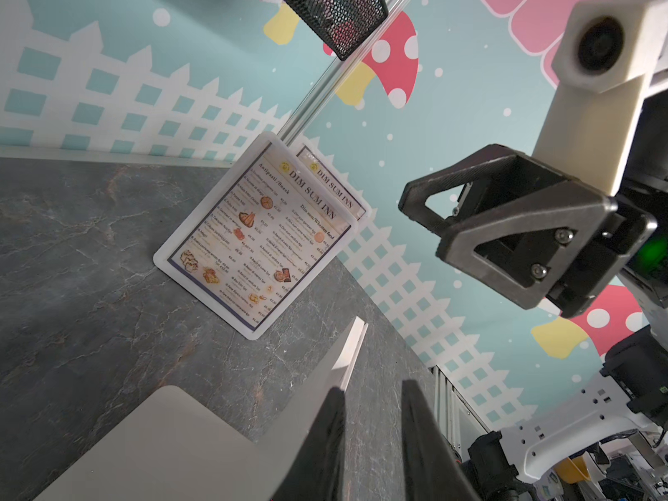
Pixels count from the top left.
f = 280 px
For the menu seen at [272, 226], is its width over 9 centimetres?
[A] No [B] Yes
B
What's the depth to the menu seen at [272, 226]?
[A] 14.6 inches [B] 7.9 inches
A
